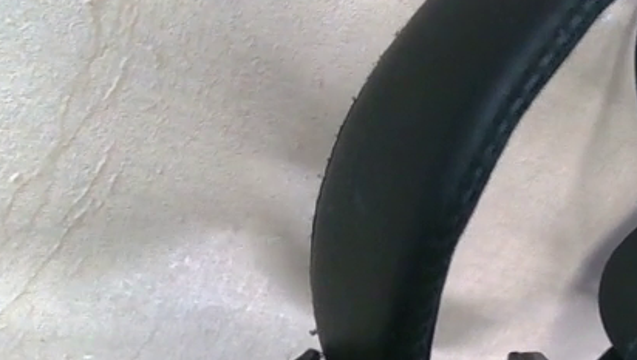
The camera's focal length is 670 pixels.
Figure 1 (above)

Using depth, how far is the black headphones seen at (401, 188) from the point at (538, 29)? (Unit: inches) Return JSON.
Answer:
{"value_in": 1.3}
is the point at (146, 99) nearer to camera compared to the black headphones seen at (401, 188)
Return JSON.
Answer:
{"value": false}
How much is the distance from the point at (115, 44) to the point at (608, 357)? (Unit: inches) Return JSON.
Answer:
{"value_in": 6.9}
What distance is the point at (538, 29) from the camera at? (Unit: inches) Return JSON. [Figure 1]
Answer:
{"value_in": 4.0}
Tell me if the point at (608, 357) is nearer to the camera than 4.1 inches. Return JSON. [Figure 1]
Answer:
{"value": false}
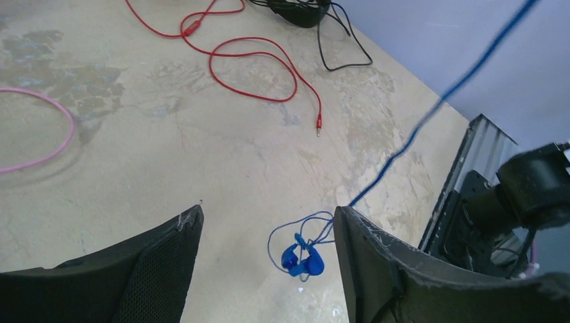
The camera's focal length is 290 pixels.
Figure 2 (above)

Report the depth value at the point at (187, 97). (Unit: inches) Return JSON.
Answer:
{"value_in": 14.8}
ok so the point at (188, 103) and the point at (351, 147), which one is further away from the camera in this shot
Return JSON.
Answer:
{"value": "point at (351, 147)"}
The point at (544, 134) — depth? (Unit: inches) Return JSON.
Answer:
{"value_in": 23.0}
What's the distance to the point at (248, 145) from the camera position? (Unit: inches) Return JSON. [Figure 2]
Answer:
{"value_in": 14.6}
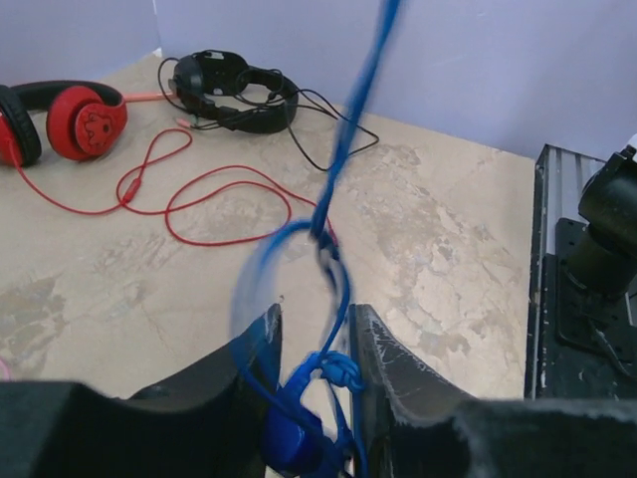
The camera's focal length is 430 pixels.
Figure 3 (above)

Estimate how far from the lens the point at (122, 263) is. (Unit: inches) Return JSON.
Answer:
{"value_in": 17.0}
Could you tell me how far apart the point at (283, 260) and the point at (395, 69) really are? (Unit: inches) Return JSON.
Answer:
{"value_in": 16.2}
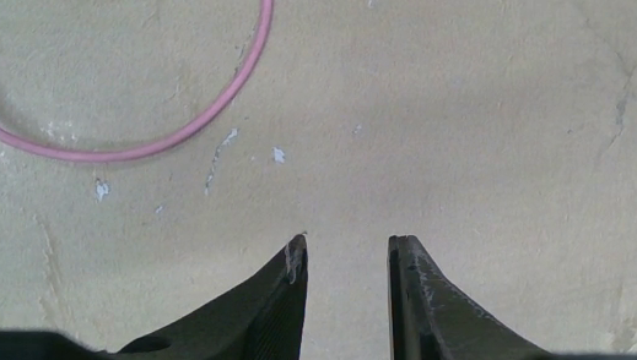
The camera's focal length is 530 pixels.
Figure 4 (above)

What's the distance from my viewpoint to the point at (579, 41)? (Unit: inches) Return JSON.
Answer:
{"value_in": 10.3}
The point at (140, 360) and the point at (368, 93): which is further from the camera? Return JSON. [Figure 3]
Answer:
{"value": "point at (368, 93)"}
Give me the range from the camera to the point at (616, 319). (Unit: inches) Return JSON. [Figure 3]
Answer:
{"value_in": 15.9}
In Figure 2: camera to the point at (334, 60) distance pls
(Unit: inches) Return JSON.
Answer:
{"value_in": 21.4}
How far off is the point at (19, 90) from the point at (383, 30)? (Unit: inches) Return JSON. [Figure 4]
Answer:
{"value_in": 5.9}
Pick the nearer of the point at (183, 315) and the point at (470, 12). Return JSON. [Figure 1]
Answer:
{"value": "point at (470, 12)"}
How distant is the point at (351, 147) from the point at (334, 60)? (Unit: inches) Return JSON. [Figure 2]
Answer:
{"value_in": 7.8}
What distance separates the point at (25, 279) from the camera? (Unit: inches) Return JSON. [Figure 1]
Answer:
{"value_in": 6.9}
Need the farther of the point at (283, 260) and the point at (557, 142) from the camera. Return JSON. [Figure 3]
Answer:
{"value": "point at (557, 142)"}
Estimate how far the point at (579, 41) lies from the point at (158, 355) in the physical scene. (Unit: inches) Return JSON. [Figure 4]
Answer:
{"value_in": 10.5}
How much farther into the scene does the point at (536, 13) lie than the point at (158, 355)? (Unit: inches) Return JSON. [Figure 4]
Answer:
{"value_in": 7.3}
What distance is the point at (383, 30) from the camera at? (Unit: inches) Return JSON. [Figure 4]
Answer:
{"value_in": 9.5}
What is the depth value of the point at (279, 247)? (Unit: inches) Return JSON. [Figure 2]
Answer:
{"value_in": 12.4}
